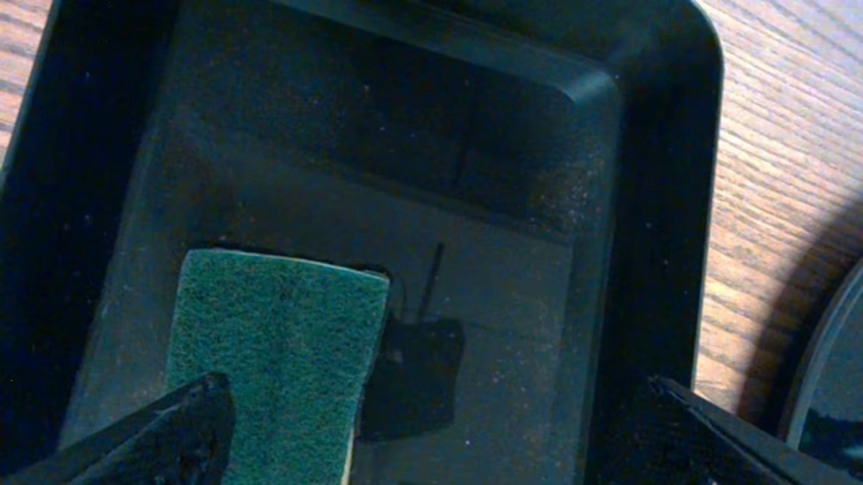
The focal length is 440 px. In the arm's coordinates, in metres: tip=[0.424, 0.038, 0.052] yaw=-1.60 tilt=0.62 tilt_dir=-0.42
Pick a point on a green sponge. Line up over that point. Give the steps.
Green sponge: pixel (279, 315)
Spot straight below the gripper: (385, 358)
Offset right in the image ≈ -0.034 m
Offset up in the image ≈ 0.016 m
Image right, in the arm's axes = (cos(yaw), sin(yaw)) = (cos(-1.60), sin(-1.60)) = (-0.029, -1.000)
Image up, in the arm's axes = (-sin(yaw), cos(yaw)) = (1.000, -0.029)
Move = offset right × image right + offset up × image up = -0.034 × (-0.029, -1.000) + 0.016 × (1.000, -0.029) = (0.017, 0.034) m
New position = tip + move = (0.424, 0.038) + (0.017, 0.034) = (0.441, 0.072) m
Distance to move = √(0.017² + 0.034²) = 0.038 m
Lined up before moving (within 0.02 m)? 0.038 ≥ 0.02, so no
